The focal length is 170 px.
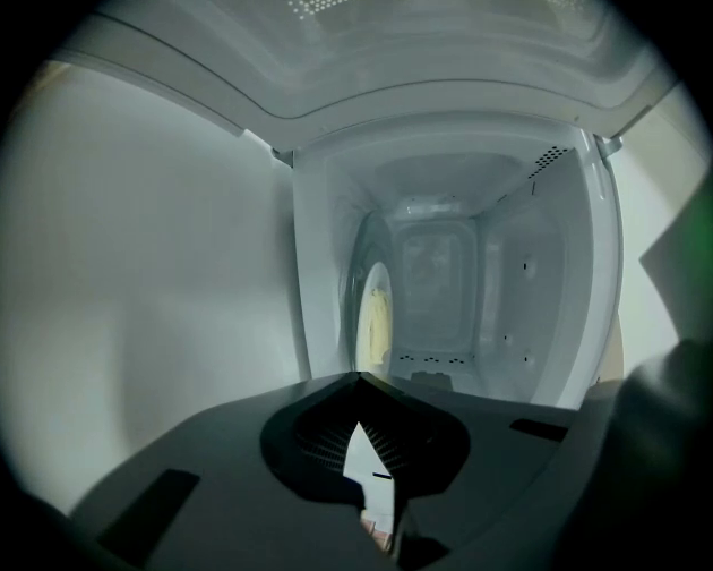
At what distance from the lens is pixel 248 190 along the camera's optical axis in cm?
9.5

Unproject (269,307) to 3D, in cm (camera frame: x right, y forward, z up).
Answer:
(-6.4, 11.8, -1.6)

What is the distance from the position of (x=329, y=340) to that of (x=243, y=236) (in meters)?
0.095

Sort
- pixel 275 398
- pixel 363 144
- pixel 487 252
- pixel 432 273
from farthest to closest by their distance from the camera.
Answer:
pixel 432 273 → pixel 487 252 → pixel 363 144 → pixel 275 398

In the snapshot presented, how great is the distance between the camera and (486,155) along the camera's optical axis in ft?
0.288

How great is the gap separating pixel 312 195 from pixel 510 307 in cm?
29.2

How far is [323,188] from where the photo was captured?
10.8cm

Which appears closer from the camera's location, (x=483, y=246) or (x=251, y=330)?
(x=251, y=330)

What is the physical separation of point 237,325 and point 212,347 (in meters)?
0.020

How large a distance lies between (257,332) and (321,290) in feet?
0.177

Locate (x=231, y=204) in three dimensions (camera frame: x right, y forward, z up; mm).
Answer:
(-76, 86, 50)

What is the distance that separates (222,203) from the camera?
0.262 feet

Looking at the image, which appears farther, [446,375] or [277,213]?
[446,375]

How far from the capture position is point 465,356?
311 mm

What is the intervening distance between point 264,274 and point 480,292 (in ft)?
1.152

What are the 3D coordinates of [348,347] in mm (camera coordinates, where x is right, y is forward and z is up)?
(-7, 134, -50)

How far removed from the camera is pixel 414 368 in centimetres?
30.6

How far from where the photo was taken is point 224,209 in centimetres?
8.2

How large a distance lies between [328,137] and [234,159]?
0.204 ft

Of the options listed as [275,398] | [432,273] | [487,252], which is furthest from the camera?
[432,273]

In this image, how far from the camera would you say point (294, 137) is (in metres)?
0.086

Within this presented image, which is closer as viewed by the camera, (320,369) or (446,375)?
(320,369)

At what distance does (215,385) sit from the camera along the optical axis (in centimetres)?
7.4
